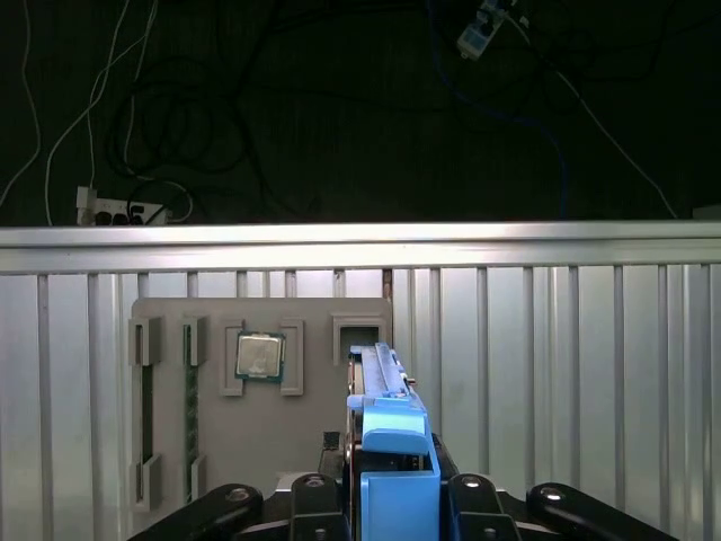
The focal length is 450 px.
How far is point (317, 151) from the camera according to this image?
1.182m

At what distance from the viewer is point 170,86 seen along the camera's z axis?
1.163m

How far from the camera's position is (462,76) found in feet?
3.944

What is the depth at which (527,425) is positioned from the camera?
14.71 inches

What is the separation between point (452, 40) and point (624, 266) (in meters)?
1.036

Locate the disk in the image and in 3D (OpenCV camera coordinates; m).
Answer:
[389, 413], at (0.008, 0.040, 0.129)

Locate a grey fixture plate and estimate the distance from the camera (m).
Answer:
[265,452], 0.354 m

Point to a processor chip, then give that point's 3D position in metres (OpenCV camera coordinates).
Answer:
(260,357), at (-0.077, 0.063, 0.343)

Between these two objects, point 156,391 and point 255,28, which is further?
point 255,28

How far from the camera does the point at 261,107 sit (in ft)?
3.846

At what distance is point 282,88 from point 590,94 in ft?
2.785

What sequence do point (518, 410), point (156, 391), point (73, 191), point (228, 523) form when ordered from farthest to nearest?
1. point (73, 191)
2. point (518, 410)
3. point (156, 391)
4. point (228, 523)

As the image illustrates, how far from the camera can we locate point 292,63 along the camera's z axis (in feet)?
3.850

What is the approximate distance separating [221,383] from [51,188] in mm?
1117

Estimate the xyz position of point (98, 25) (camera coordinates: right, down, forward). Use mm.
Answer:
(-688, -660, 1158)

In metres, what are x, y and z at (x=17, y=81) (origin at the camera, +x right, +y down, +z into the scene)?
(-0.897, -0.509, 1.153)

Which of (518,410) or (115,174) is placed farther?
(115,174)

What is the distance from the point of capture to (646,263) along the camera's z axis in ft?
1.243

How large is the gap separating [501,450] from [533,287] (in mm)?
139

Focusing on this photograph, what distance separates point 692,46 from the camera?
1239 millimetres
